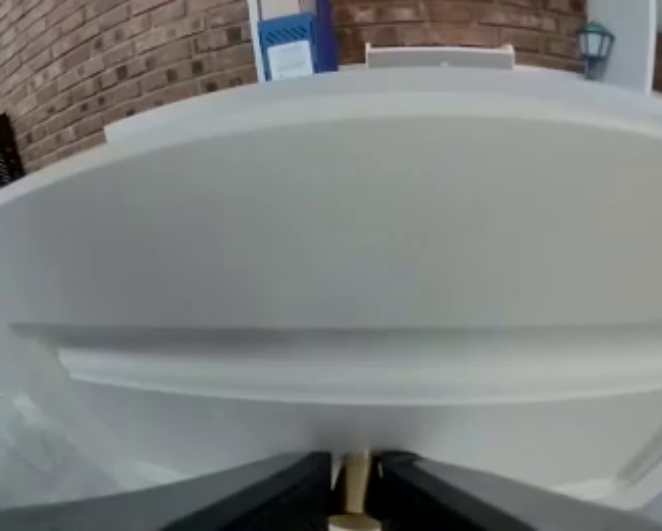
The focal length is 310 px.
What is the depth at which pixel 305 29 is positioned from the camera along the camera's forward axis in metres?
0.398

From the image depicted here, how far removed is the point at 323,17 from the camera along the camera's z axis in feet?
1.595

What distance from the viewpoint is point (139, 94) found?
81.3cm

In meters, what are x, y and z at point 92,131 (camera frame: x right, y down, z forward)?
(-0.802, -0.462, 0.878)

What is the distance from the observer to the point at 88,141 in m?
0.898

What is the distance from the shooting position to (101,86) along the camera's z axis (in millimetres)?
805

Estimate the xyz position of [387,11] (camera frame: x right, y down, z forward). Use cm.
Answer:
(12.5, -63.2, 64.5)

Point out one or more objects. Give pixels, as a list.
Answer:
- drawer knob [350, 495]

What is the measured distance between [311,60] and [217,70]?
1.652 ft

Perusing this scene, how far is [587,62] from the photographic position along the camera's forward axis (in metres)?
0.470

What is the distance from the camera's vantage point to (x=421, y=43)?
2.201ft

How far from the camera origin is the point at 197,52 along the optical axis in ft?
2.445
